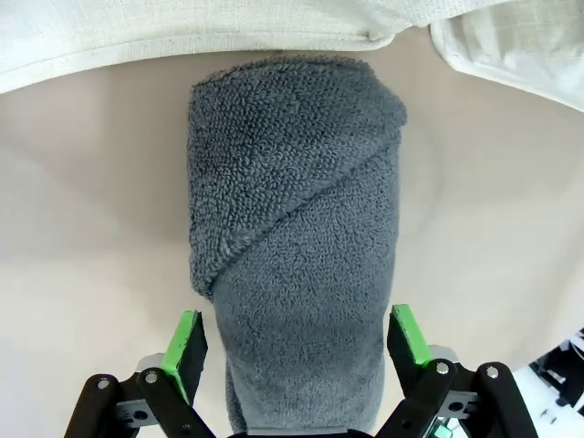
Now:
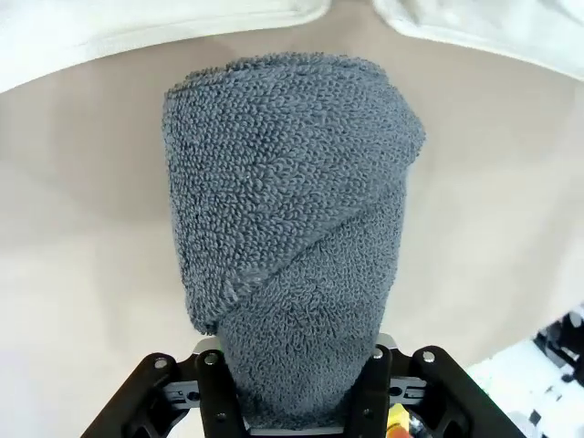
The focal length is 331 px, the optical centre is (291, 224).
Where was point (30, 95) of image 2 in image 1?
[63, 91]
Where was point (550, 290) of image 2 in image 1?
[555, 318]
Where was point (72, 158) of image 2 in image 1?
[109, 168]
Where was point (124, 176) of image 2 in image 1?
[168, 193]
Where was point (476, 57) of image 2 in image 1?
[516, 97]
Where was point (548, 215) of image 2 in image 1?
[561, 248]
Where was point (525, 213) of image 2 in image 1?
[542, 246]
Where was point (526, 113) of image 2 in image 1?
[551, 151]
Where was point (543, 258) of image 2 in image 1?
[552, 288]
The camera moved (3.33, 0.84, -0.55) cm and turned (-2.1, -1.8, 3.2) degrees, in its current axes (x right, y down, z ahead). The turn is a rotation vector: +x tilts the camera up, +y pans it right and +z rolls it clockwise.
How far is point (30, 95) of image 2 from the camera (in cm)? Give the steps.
Same point in image 1: (63, 91)
Lens distortion: too large to triangulate
Estimated depth ≈ 13.0 cm
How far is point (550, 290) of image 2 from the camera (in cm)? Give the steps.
Same point in image 1: (555, 318)
Lens distortion: too large to triangulate
Estimated depth ≈ 31.0 cm
